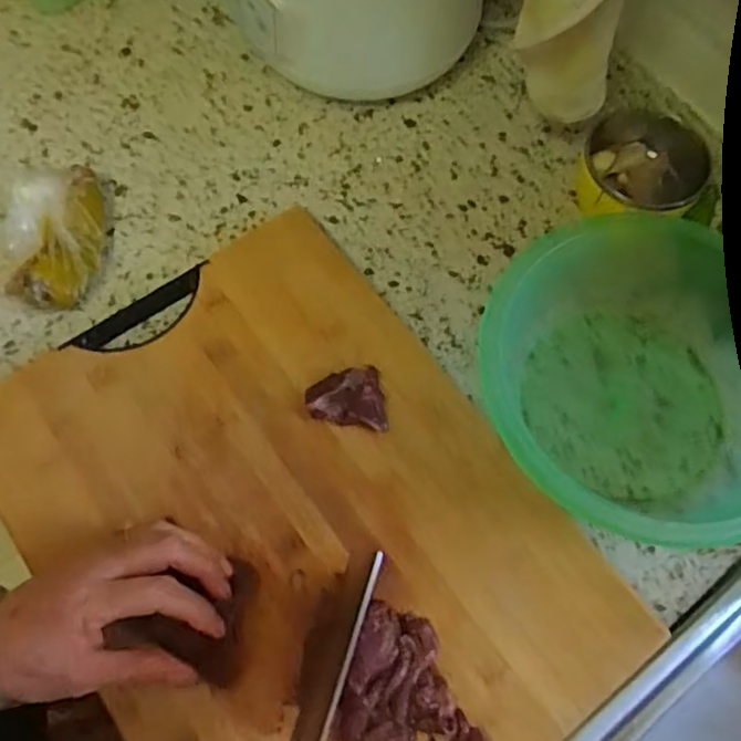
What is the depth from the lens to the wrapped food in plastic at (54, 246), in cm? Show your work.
Edge pixels: (54, 171), (54, 310)
Real size across the line of sight ~ 10.6 cm
Size in pixels = 310 - 171 = 139 px
Focal length ~ 700 px
Distance from the camera = focal length * real size / size in pixels = 700 * 10.6 / 139 = 53.4 cm
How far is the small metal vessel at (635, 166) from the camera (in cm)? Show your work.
Edge pixels: (582, 162), (711, 162)
Real size across the line of sight ~ 10.5 cm
Size in pixels = 711 - 582 = 129 px
Distance from the camera = focal length * real size / size in pixels = 700 * 10.5 / 129 = 57.0 cm
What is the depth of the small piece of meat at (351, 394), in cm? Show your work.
Edge pixels: (304, 399), (386, 399)
Real size across the line of sight ~ 5.5 cm
Size in pixels = 386 - 304 = 82 px
Distance from the camera = focal length * real size / size in pixels = 700 * 5.5 / 82 = 47.0 cm
